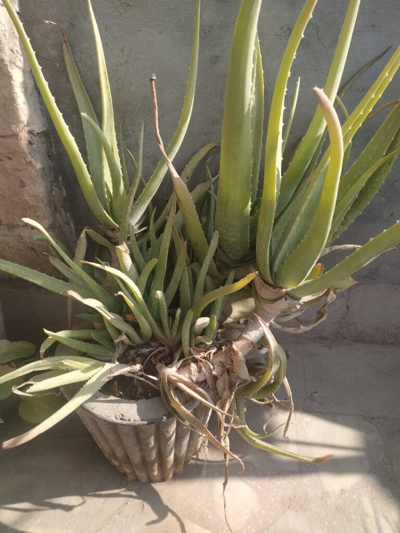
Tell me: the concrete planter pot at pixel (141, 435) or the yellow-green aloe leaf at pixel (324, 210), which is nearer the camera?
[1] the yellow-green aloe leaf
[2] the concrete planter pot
[1] the yellow-green aloe leaf
